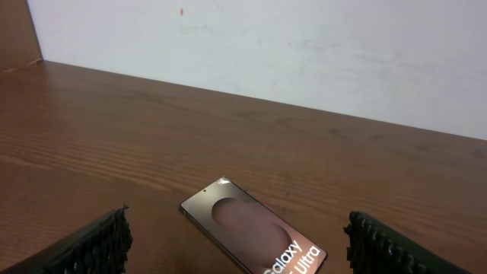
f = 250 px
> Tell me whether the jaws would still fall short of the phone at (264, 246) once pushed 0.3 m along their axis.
No
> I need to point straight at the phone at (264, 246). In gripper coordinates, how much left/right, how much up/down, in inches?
0.8 right, 6.2 down
